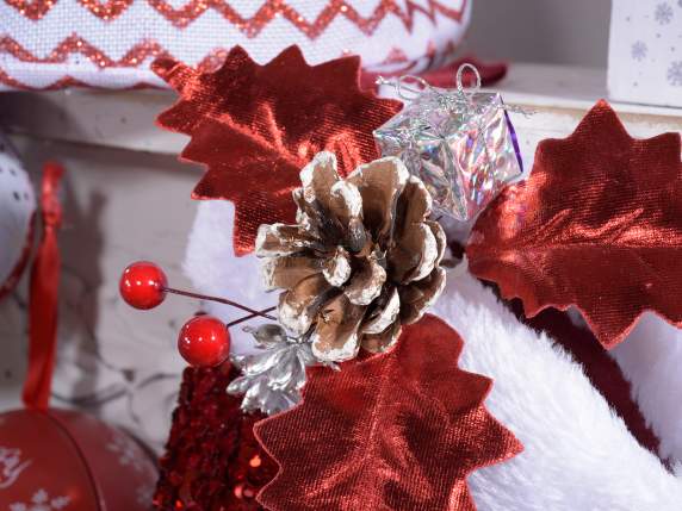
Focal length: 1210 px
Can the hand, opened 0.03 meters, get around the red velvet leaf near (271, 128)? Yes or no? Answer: No.
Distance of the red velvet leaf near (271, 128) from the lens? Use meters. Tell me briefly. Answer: Roughly 0.281 meters.
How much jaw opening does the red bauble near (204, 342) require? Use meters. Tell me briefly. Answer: That'd be about 0.011 meters.
